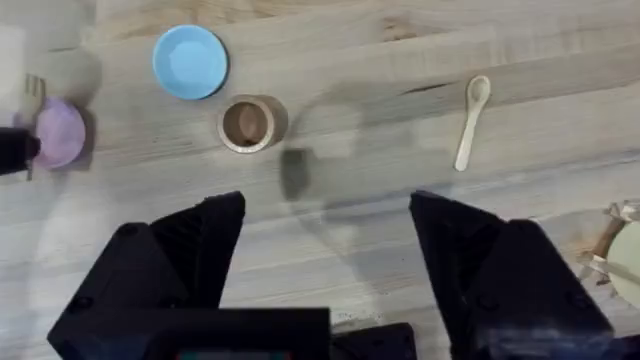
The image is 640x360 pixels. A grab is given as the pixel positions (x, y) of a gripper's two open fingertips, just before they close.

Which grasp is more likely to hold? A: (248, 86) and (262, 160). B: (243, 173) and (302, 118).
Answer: A

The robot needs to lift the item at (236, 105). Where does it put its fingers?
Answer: [[250, 161], [258, 88]]

